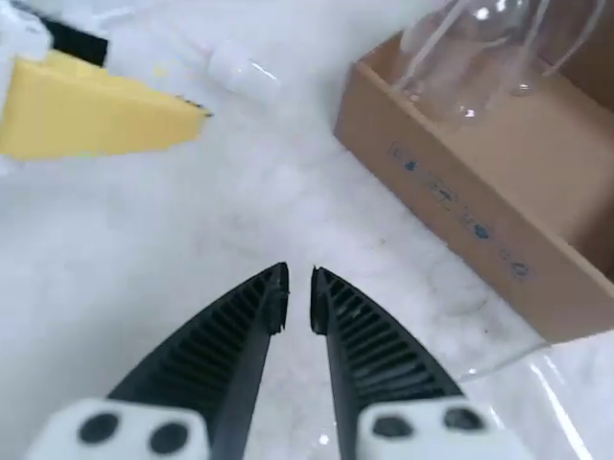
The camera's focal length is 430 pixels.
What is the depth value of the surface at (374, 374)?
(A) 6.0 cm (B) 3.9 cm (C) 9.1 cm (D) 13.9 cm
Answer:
C
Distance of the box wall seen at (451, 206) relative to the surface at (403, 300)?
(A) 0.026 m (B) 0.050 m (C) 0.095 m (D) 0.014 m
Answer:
B
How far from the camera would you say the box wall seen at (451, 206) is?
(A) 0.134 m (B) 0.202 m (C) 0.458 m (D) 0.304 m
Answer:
B
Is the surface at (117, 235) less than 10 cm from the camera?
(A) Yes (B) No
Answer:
B
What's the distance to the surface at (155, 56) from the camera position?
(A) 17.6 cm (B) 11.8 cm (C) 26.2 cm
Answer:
C
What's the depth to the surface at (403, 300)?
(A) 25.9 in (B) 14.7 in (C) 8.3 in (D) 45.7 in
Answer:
C
